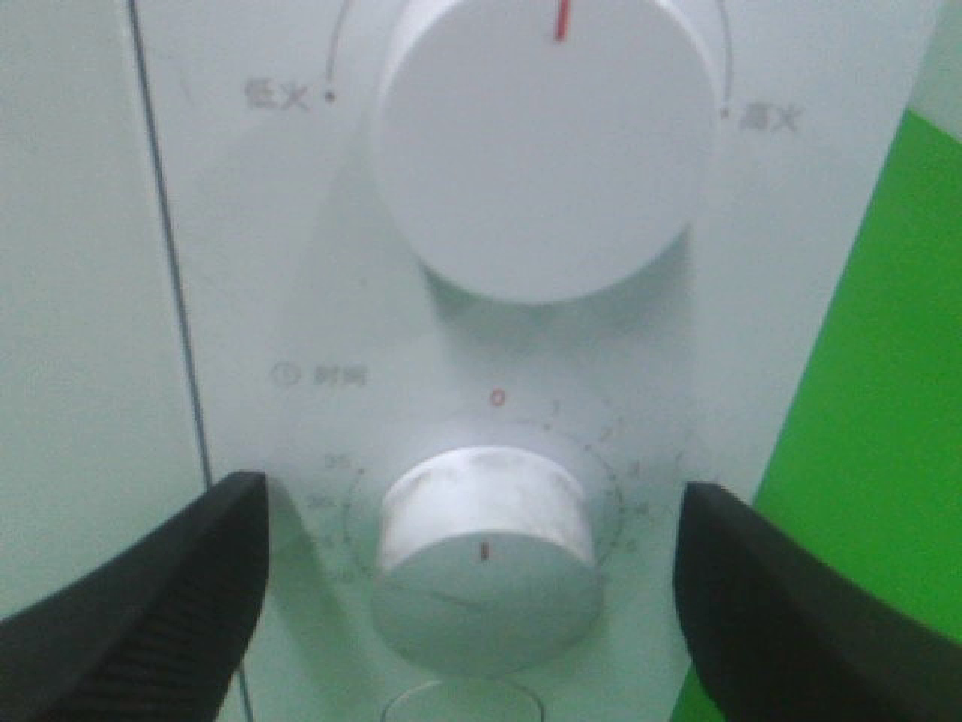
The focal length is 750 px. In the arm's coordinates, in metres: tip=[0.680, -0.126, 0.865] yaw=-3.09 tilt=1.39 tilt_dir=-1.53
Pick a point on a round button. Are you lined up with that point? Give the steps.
Round button: pixel (543, 142)
Going straight down, the gripper lands at: (482, 530)
Offset right in the image ≈ 0.000 m
Offset up in the image ≈ -0.010 m (as if seen from straight overhead; perspective puts the point's pixel above the landing spot)
Image right, in the arm's axes = (cos(yaw), sin(yaw)) = (cos(-3.09), sin(-3.09)) = (-0.999, -0.052)
Image up, in the arm's axes = (-sin(yaw), cos(yaw)) = (0.052, -0.999)
Move = offset right × image right + offset up × image up = 0.000 × (-0.999, -0.052) + (-0.010) × (0.052, -0.999) = (-0.001, 0.010) m
Goal = tip + move = (0.680, -0.126) + (-0.001, 0.010) = (0.679, -0.116) m
Distance to move = √((-0.001)² + 0.010²) = 0.010 m
Lined up (within 0.02 m)? 0.010 < 0.02, so yes
